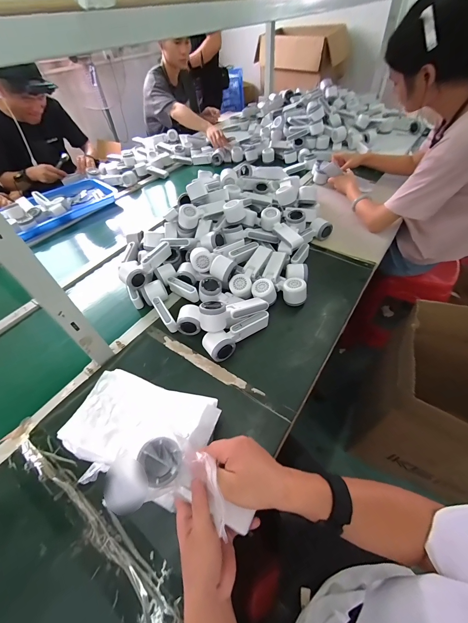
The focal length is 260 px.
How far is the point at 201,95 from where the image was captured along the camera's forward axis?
198.9 centimetres

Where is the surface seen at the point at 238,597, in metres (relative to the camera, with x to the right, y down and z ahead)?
(0.010, 0.590, 0.537)

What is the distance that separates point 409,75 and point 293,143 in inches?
25.22

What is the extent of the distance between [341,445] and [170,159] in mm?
1594

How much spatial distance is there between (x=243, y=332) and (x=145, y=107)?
5.844 feet

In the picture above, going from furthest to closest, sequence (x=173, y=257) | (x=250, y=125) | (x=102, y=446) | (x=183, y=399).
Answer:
(x=250, y=125)
(x=173, y=257)
(x=183, y=399)
(x=102, y=446)

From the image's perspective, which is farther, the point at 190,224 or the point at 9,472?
the point at 190,224

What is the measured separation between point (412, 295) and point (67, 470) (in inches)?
50.05

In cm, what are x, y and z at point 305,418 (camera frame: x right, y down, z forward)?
(35.7, 53.3, 130.3)

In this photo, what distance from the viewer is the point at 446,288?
3.476 feet

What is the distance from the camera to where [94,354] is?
0.56 m

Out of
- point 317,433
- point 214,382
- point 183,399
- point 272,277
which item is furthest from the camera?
point 317,433

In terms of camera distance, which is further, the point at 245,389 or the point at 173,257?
the point at 173,257

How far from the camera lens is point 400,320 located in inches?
60.52

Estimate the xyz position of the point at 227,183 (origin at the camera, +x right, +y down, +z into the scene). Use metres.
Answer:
(-0.023, -0.439, 0.890)

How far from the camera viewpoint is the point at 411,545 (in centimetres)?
32.2

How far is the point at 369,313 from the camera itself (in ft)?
4.16

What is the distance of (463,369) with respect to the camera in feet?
3.40

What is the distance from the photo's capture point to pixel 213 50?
1.71 meters

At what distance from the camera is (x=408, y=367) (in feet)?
2.42

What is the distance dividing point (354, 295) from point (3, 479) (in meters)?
0.84

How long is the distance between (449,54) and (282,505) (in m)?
1.08

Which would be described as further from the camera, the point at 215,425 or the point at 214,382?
the point at 214,382
